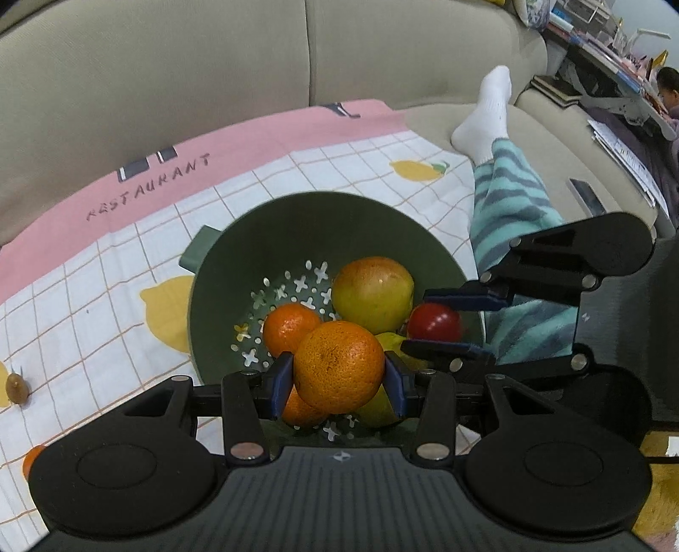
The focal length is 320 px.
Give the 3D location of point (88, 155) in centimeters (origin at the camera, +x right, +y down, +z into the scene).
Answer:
(-32.2, -16.4, 28.0)

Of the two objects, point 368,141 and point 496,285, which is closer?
point 496,285

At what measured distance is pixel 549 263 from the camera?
5.50 inches

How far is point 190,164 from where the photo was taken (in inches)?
12.80

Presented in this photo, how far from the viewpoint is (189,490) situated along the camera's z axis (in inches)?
1.70

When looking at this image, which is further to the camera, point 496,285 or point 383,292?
point 383,292

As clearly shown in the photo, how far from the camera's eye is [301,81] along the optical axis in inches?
16.16

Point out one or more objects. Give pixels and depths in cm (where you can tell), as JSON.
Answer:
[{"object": "small orange fruit", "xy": [32, 459]}, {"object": "cloth", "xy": [127, 263], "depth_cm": 25.1}, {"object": "yellow-red apple", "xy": [371, 295], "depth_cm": 22.9}, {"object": "brown fruit", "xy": [17, 389]}, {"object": "green colander", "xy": [297, 221], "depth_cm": 23.8}, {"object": "small red fruit", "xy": [435, 321], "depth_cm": 17.5}]

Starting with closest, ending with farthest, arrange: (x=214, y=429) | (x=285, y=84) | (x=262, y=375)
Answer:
(x=262, y=375)
(x=214, y=429)
(x=285, y=84)

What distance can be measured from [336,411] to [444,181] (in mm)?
340

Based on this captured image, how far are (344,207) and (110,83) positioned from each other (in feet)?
1.115

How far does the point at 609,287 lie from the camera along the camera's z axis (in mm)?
102

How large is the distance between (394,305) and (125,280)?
237 mm

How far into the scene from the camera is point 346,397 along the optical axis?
0.128 m

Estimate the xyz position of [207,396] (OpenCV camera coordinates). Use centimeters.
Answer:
(-4.4, 3.7, 9.2)

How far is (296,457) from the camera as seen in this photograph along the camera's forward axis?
0.055 metres

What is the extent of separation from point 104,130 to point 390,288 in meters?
0.389

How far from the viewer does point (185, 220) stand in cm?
28.8
